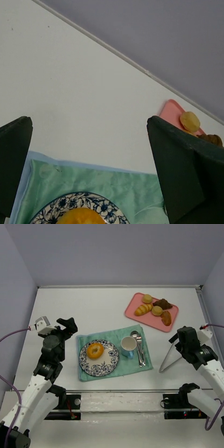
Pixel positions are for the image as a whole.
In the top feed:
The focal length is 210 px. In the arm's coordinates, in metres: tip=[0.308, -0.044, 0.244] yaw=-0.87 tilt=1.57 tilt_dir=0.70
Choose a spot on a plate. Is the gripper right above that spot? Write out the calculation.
Plate: at (58, 204)
Spot straight below the gripper: (6, 192)
Error right in the image ≈ 0.075 m
Error up in the image ≈ -0.009 m
Image right, in the arm's axes = (cos(yaw), sin(yaw)) = (cos(-0.87), sin(-0.87)) = (0.645, -0.764)
Image up, in the arm's axes = (-sin(yaw), cos(yaw)) = (0.764, 0.645)
Move = error right * image right + error up * image up = 0.075 * (0.645, -0.764) + (-0.009) * (0.764, 0.645) = (0.041, -0.063) m
New position = tip + move = (0.308, -0.044) + (0.041, -0.063) = (0.349, -0.107) m
Length of the move = sqrt(0.041^2 + (-0.063)^2) = 0.075 m
Lined up (within 0.02 m)? 0.075 >= 0.02, so no
